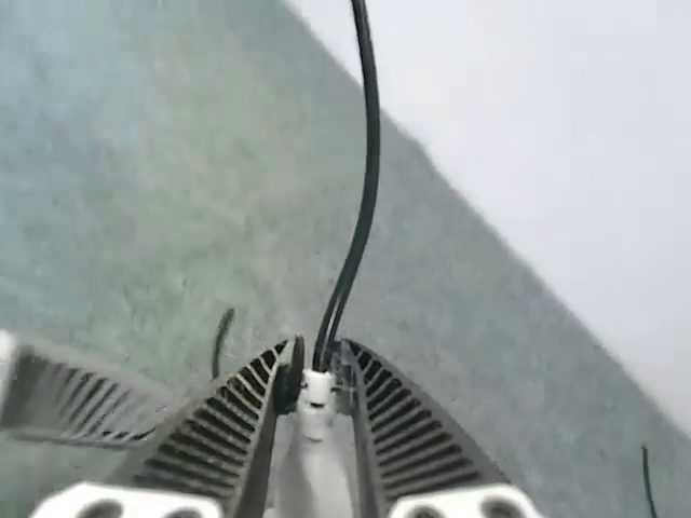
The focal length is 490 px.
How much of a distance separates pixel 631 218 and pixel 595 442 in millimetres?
200

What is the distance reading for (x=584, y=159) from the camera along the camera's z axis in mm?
438

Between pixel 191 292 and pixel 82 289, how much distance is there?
0.248 ft

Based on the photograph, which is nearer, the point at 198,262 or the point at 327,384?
the point at 327,384

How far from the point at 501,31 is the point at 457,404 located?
334mm

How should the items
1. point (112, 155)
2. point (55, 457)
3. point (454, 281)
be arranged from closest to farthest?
point (55, 457) < point (112, 155) < point (454, 281)

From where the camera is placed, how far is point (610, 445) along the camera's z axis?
434 millimetres

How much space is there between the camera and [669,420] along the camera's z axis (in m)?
0.471

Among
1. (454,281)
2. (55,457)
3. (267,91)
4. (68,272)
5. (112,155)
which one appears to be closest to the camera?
(55,457)

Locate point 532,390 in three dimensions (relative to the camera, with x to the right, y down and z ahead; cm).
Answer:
(15.9, 11.7, 43.9)

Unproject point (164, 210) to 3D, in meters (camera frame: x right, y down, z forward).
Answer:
(-0.163, -0.042, 0.416)

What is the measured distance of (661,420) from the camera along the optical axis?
46.8 cm

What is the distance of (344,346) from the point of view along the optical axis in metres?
0.119

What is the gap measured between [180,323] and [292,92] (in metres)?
0.306

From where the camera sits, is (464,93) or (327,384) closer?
(327,384)

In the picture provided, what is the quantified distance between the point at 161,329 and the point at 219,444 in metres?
0.301

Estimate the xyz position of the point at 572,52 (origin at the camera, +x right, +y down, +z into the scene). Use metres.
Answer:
(0.182, -0.174, 0.409)

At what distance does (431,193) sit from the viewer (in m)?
0.537

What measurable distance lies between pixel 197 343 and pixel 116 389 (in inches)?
9.87

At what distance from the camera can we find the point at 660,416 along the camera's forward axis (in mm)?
470

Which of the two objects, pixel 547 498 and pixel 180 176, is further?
pixel 180 176

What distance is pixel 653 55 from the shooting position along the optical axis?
368 mm

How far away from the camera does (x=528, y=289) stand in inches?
19.92
